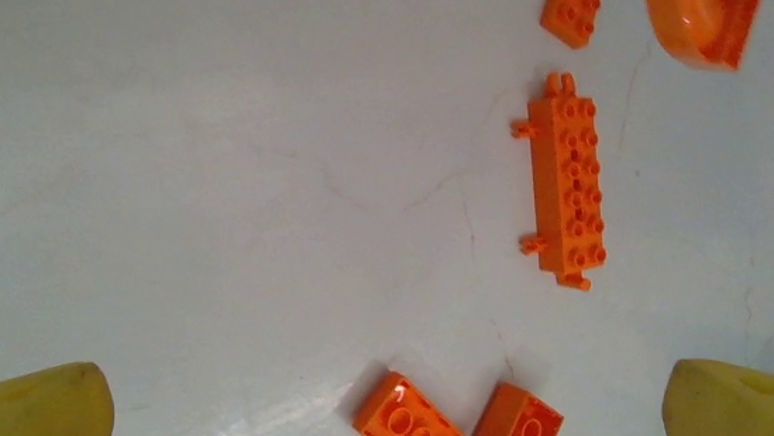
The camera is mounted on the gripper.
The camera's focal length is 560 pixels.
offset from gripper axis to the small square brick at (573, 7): Right 4.2 inches / up 1.0 inches.
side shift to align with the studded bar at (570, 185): Right 4.0 inches.
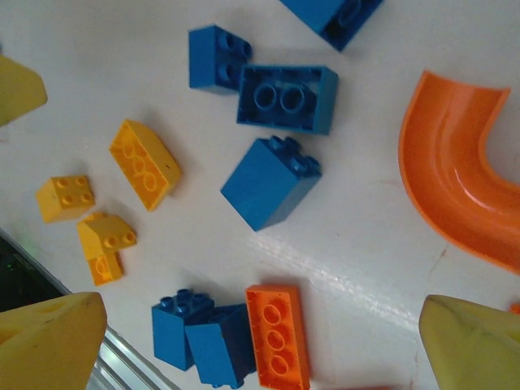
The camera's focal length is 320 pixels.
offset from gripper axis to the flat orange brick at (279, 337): Right 0.4 inches / down 3.7 inches.
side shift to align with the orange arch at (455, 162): Right 3.2 inches.
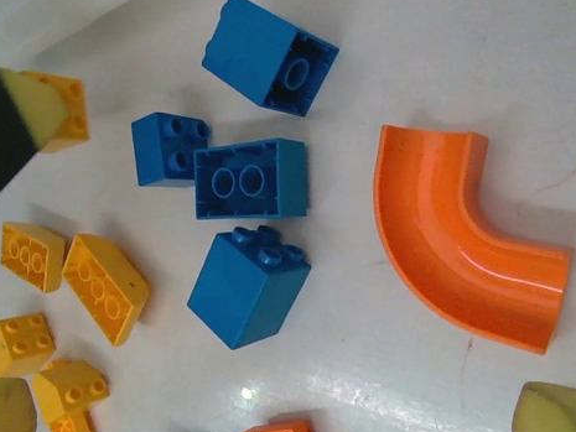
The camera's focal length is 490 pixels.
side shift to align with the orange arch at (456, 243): Right 2.4 inches.
